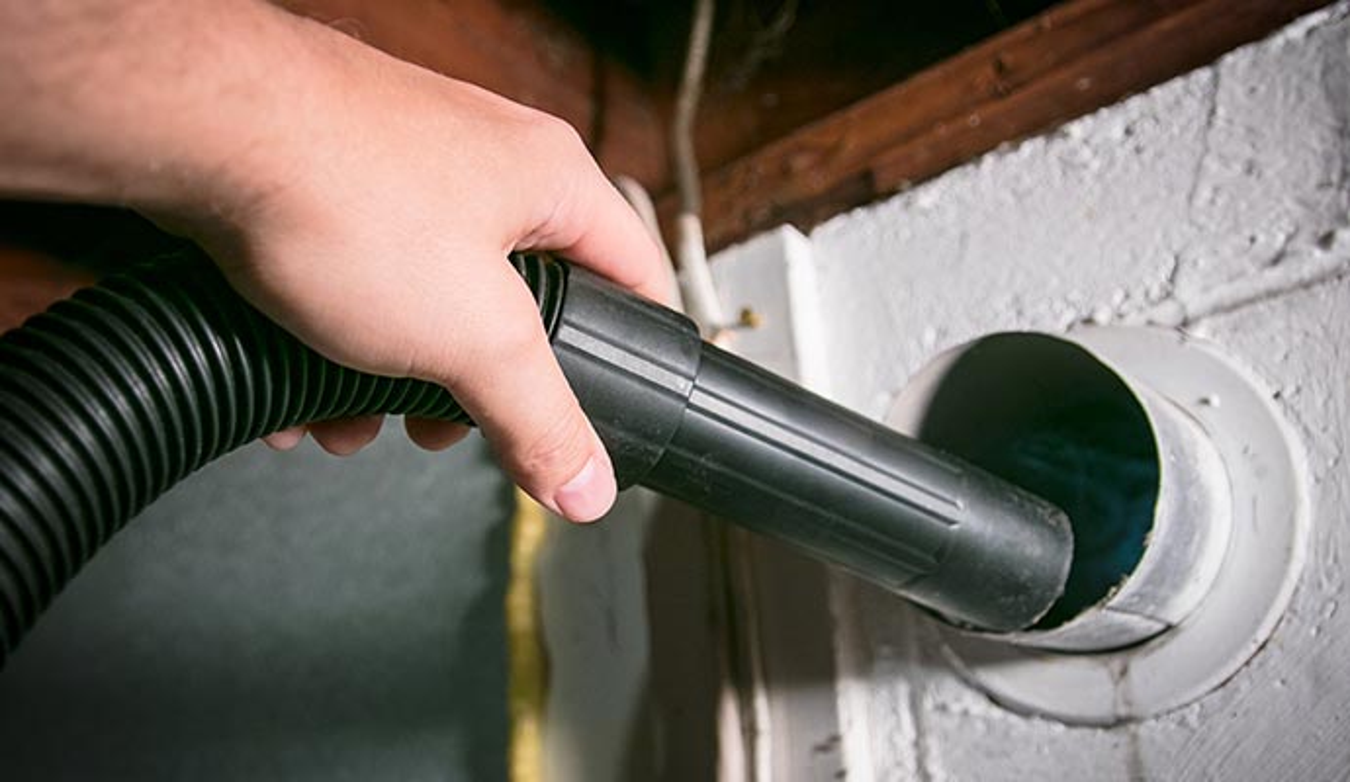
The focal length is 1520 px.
**Give your best guess for how wide the vacuum nozzle at (805, 464) is.
(A) 5.8 centimetres
(B) 4.1 centimetres
(C) 8.3 centimetres**
B

